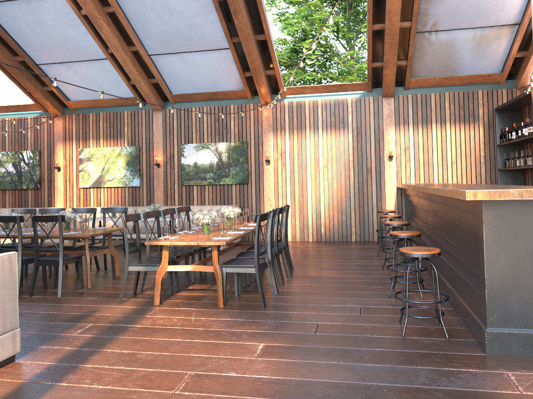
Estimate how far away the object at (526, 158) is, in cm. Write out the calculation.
Opposite edges: (526, 148), (526, 166)
Real size ≈ 31.0 cm
Apparent size = 166 - 148 = 18 px
Focal length ≈ 460 px
Depth = focal length · real size / apparent size = 460 · 31.0 / 18 = 792.2 cm
